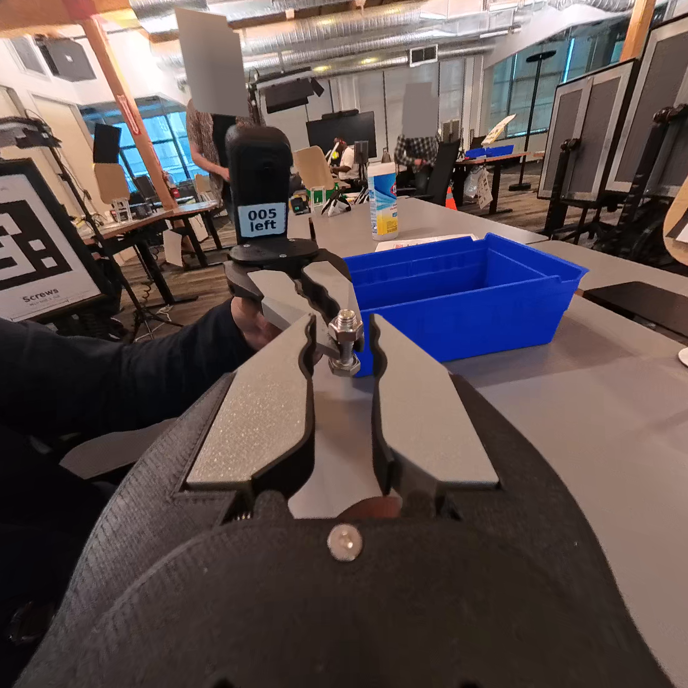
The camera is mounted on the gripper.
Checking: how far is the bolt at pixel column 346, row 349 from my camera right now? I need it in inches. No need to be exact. It's 6 inches away.
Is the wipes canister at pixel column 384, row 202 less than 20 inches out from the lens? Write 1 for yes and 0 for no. 0
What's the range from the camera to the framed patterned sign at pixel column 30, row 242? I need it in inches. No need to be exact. 24 inches, roughly.
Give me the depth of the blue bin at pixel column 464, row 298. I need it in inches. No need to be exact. I'd estimate 13 inches.
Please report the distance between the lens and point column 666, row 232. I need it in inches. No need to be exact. The depth is 12 inches.
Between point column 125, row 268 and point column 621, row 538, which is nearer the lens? Point column 621, row 538 is the nearer one.
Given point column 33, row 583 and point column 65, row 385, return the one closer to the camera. Point column 33, row 583 is closer to the camera.
